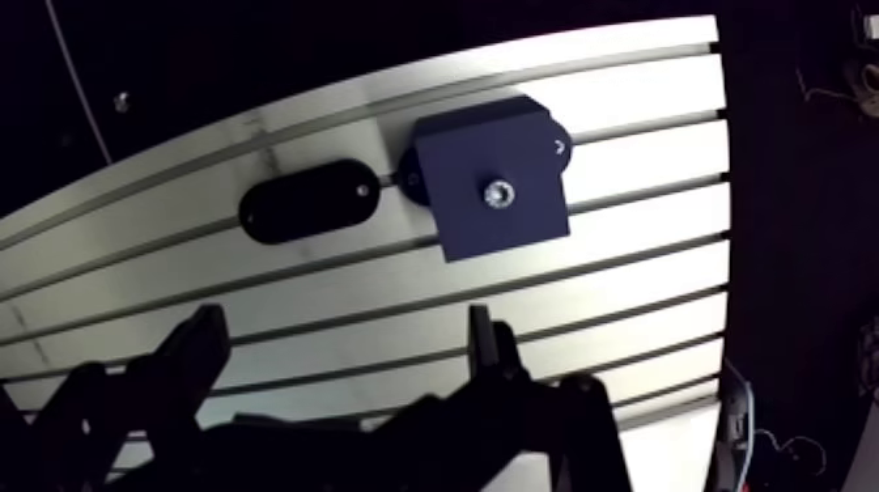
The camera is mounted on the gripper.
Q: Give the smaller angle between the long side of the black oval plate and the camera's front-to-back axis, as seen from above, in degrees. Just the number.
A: 79
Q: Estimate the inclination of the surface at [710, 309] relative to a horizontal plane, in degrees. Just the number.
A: 0
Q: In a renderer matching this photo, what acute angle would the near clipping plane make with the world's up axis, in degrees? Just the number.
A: 66
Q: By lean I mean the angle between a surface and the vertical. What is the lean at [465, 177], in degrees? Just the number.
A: 89
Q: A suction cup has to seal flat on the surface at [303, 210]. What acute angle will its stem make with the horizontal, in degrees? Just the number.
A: 85
